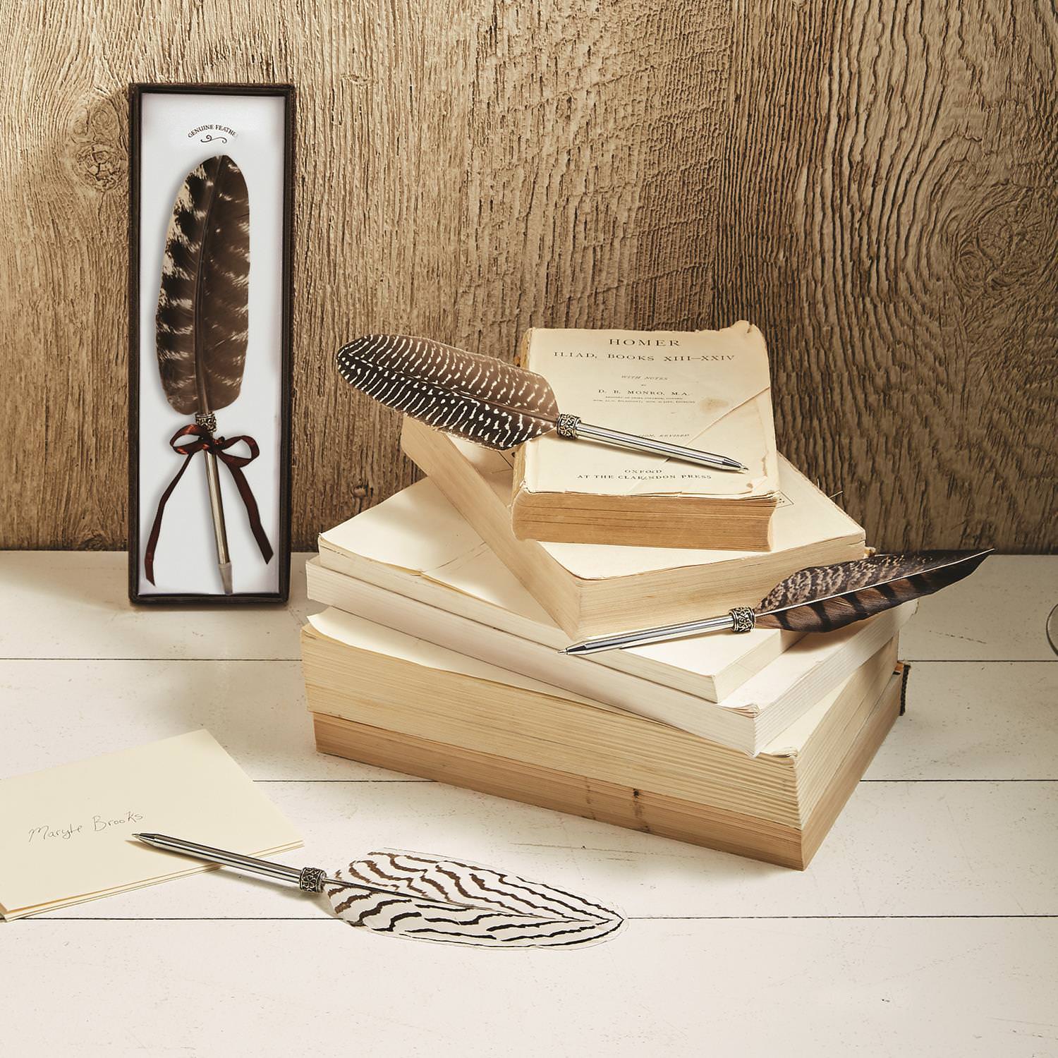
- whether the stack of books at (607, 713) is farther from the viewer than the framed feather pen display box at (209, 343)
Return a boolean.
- false
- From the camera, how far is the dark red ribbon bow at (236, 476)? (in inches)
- 39.0 inches
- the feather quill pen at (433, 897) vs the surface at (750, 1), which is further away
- the surface at (750, 1)
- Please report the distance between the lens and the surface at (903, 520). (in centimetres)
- 108.7 centimetres
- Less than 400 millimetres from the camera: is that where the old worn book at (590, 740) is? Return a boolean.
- false
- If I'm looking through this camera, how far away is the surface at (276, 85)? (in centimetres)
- 95.6 centimetres
